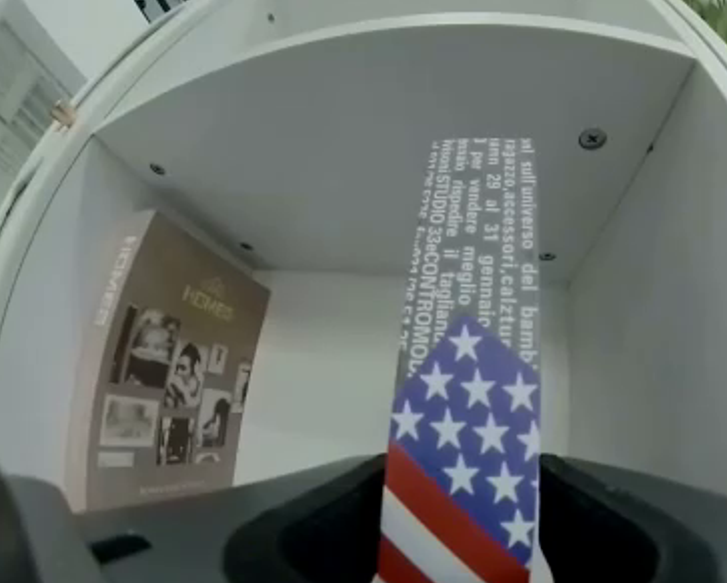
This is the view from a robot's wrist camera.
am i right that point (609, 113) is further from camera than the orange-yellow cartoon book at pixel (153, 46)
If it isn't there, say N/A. N/A
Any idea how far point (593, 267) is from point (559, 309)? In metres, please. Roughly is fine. 0.07 m
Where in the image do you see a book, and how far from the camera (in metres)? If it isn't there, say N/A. (459, 467), 0.06 m
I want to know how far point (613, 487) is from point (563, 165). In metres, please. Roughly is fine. 0.16 m
